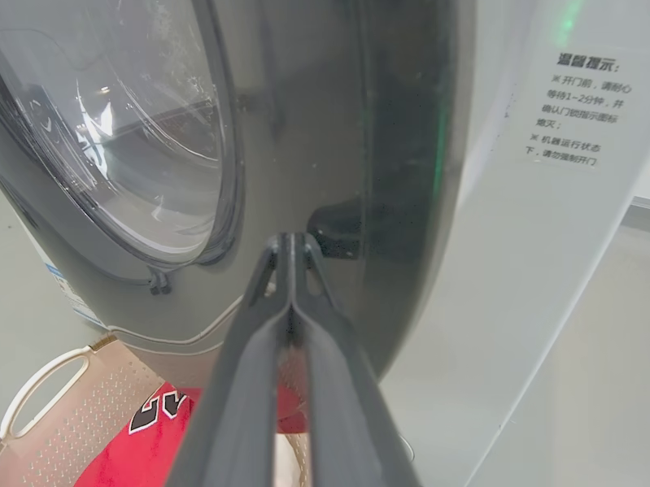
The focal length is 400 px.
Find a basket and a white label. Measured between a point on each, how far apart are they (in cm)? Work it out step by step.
Basket: at (35, 458), depth ≈ 38.4 cm
White label: at (573, 108), depth ≈ 16.0 cm
Offset in the image plane ≈ 45.2 cm
Depth offset = 38.4 - 16.0 = 22.4 cm
Distance = sqrt(offset in the image plane^2 + depth offset^2) = sqrt(45.2^2 + 22.4^2) = 50.4 cm
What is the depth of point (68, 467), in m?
0.416
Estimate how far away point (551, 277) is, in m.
0.208
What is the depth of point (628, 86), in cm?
14.7
